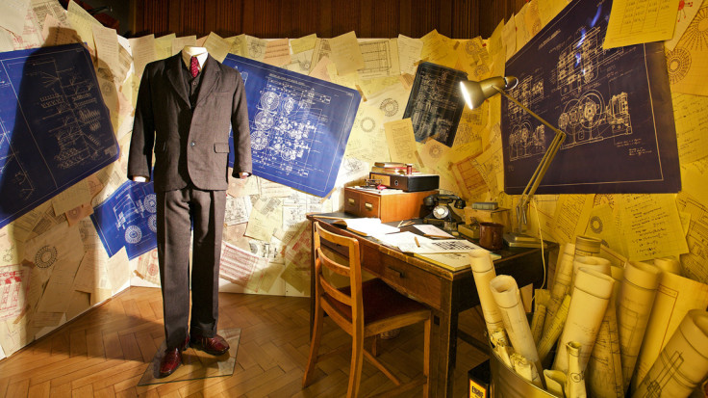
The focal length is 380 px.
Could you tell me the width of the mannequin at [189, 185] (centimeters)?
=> I'd put it at 53.4 cm.
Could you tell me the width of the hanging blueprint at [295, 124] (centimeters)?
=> I'd put it at 89.8 cm.
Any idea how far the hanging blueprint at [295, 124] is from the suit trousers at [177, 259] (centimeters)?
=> Roughly 105.8 cm.
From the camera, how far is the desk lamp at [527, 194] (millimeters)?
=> About 1526 mm from the camera.
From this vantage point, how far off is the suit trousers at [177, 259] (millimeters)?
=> Roughly 1687 mm.
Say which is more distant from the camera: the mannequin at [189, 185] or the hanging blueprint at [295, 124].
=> The hanging blueprint.
